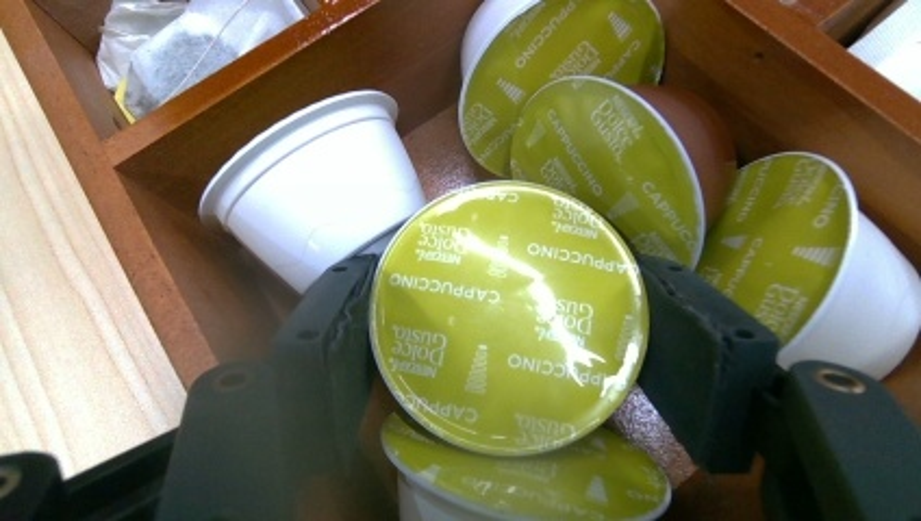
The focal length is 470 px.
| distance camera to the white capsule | 3.8 inches |
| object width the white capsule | 1.1 inches |
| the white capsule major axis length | 1.6 inches |
